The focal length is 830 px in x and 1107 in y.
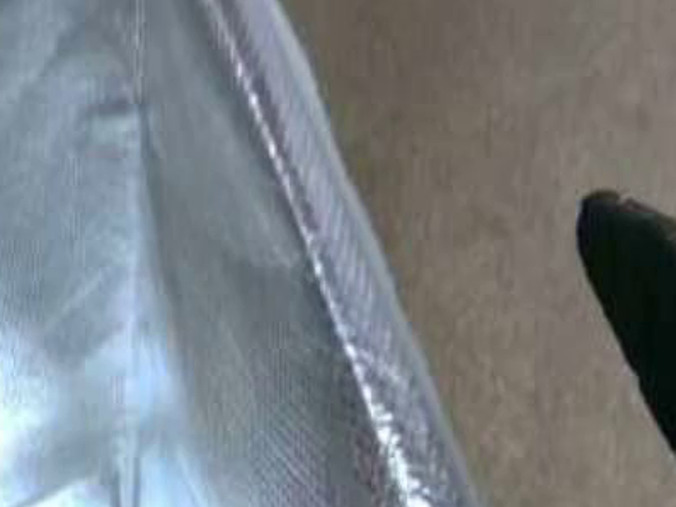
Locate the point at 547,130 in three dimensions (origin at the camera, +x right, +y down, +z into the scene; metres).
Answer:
(0.111, -0.052, 0.481)

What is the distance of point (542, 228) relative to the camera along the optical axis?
45.1 centimetres

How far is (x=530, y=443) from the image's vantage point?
1.301 feet

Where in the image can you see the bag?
(169, 278)

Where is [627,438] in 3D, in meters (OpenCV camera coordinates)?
(0.126, 0.061, 0.411)

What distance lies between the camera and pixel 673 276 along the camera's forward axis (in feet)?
0.363

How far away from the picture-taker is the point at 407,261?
424 millimetres

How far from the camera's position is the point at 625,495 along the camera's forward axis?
398 millimetres

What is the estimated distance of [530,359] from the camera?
41.6cm

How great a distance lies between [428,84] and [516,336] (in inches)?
4.71

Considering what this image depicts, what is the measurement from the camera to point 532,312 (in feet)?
1.403

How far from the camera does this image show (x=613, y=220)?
123mm
